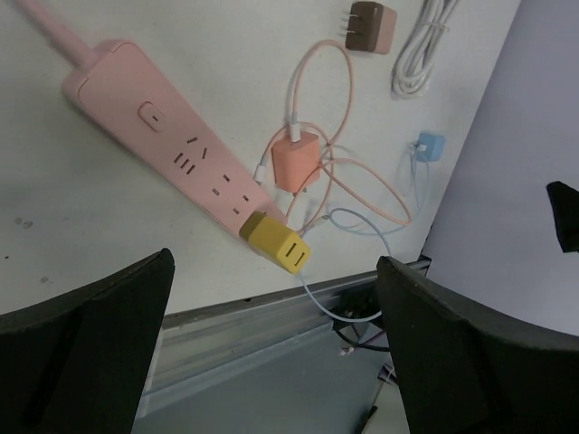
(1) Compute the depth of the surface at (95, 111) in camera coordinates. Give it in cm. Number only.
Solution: 18.0
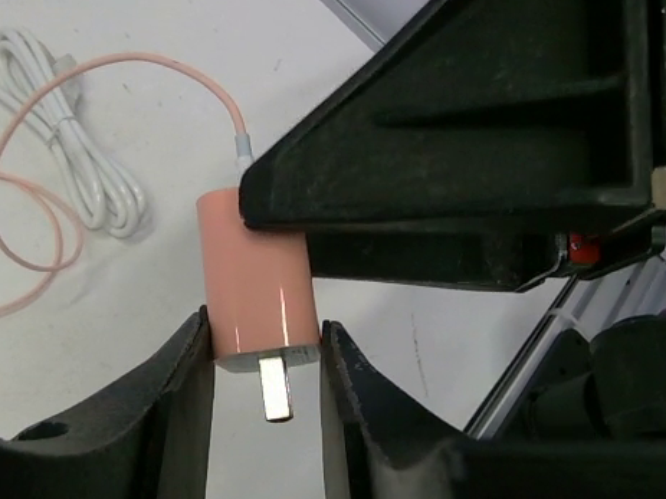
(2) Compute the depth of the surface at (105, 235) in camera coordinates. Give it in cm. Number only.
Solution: 37.5
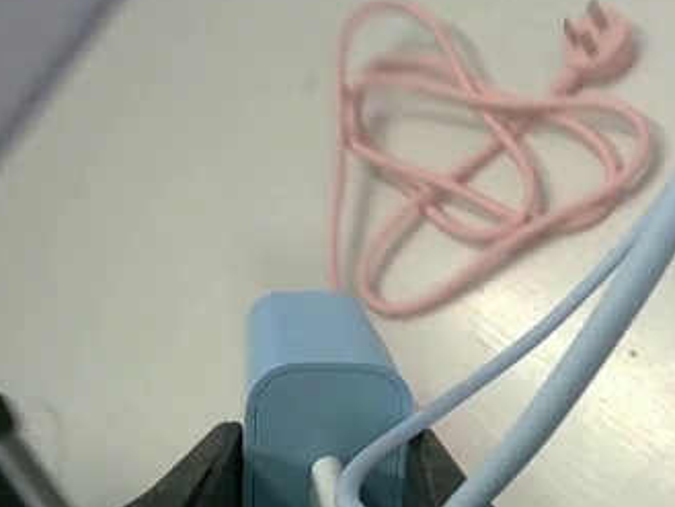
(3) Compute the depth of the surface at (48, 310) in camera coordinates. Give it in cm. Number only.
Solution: 58.3
